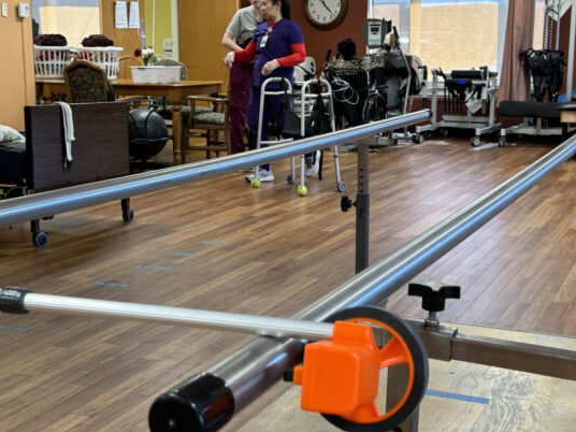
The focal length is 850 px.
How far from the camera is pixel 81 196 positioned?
131cm

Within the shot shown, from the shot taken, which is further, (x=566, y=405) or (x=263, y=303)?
(x=263, y=303)

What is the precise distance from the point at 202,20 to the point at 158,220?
18.3 ft

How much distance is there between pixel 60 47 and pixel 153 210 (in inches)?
110

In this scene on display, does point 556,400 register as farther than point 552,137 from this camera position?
No

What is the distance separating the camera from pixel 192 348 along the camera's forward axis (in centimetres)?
295

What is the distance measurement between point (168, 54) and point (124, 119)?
5716 mm

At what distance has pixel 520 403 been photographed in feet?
8.03

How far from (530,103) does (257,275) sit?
5.96m

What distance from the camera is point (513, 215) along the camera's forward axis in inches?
211

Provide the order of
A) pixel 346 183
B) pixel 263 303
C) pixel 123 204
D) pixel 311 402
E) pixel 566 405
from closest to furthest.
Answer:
pixel 311 402, pixel 566 405, pixel 263 303, pixel 123 204, pixel 346 183

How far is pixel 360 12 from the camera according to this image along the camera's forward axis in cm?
1103

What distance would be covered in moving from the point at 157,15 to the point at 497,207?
9292mm

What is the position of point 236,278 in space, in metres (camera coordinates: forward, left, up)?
(3.85, 0.23, -0.29)

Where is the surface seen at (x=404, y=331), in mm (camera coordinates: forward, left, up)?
(673, -93, -92)

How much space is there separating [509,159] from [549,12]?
7.92ft

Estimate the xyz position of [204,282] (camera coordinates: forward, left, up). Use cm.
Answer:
(379, 37, -30)

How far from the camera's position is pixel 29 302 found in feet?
2.96

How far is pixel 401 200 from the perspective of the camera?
594cm

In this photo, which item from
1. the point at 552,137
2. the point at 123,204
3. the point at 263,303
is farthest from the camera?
the point at 552,137

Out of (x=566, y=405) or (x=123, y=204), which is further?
(x=123, y=204)

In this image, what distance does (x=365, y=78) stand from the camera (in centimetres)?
757

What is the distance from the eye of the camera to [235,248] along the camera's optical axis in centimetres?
446
